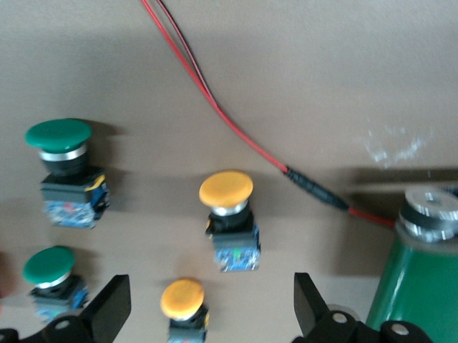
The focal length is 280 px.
- How should I move — left/right, up/down — so the gripper aims at the green button at (58,136)?
- Left: 10.4 cm and up: 8.6 cm.
- In gripper terms, how much left/right and up/down until the tool tip points at the yellow-capped button at (226,189)?
- Right: 0.7 cm and up: 4.9 cm.
